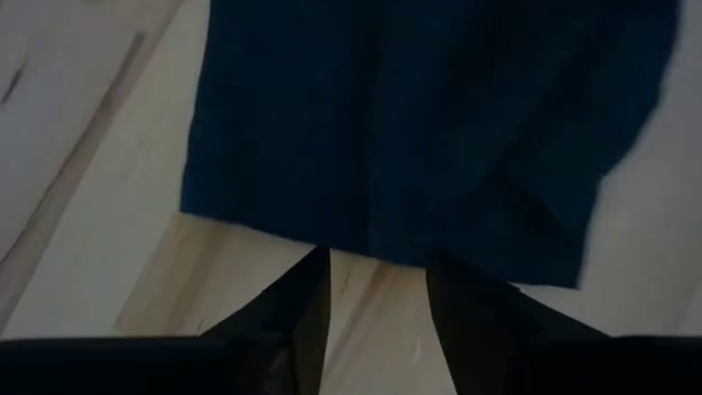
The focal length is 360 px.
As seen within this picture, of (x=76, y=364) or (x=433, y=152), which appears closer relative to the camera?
(x=76, y=364)

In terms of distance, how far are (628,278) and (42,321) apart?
276 millimetres

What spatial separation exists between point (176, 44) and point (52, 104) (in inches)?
2.48

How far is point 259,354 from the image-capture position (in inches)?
1.78

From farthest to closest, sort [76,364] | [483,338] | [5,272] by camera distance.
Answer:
[5,272] → [483,338] → [76,364]

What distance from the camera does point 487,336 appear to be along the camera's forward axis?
0.223 feet

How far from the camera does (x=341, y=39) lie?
0.169 m

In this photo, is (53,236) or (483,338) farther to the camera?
(53,236)

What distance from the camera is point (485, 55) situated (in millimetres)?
169

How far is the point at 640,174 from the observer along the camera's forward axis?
178mm

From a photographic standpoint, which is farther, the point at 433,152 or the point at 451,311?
the point at 433,152

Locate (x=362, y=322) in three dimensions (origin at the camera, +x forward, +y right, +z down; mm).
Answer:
(168, 5, 58)

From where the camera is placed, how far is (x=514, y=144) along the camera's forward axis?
17.0cm

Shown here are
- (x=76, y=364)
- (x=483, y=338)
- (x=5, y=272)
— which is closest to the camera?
(x=76, y=364)

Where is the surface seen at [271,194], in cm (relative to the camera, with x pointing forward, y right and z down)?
(16.7, -3.6, -0.1)

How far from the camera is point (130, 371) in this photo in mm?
35

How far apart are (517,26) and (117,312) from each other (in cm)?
22.7

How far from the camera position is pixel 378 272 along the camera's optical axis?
0.557ft

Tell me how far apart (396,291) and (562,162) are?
0.327 ft

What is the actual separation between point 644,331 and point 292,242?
17.7cm

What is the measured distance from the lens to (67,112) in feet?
0.546

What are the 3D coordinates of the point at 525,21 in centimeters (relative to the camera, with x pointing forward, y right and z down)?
(17.0, 8.2, -8.2)

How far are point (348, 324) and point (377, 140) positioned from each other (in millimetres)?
86
